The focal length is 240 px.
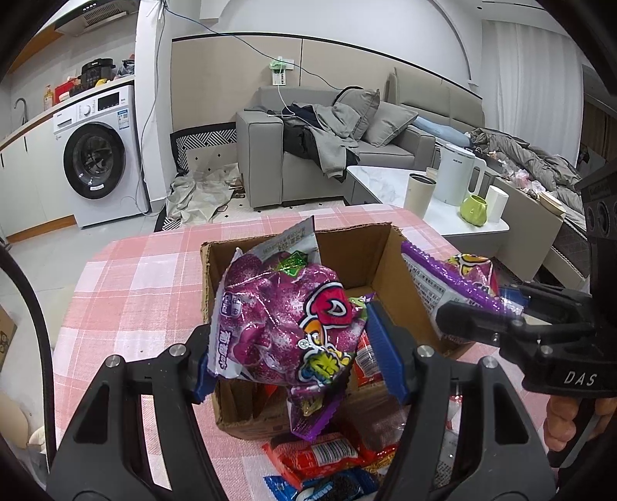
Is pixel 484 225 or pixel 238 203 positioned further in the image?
pixel 238 203

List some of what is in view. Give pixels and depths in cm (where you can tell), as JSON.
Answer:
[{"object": "open cardboard box", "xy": [346, 251], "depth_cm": 28.0}, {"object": "blue cookie pack", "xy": [327, 486]}, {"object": "purple candy bag", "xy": [281, 316]}, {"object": "pink checked tablecloth", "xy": [135, 293], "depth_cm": 32.1}, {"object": "white side table", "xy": [385, 181], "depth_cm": 104.9}]

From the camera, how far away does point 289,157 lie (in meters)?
1.542

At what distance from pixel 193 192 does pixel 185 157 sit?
50.0 centimetres

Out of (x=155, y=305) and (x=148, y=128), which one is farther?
(x=148, y=128)

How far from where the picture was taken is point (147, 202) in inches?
63.49

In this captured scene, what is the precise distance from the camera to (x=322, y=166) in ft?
4.837

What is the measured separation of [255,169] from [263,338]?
1570mm

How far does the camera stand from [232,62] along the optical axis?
5.258ft

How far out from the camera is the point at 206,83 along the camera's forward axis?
5.449 ft

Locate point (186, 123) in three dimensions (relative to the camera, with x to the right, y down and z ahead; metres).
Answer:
(-1.060, -1.129, 1.836)

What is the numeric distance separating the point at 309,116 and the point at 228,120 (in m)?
0.804

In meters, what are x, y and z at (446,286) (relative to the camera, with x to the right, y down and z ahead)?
(0.070, 0.020, 0.097)

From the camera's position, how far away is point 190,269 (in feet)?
1.247

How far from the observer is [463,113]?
229.2 cm

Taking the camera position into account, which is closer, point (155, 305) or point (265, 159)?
point (155, 305)

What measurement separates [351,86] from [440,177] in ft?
4.821

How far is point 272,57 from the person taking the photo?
5.454ft
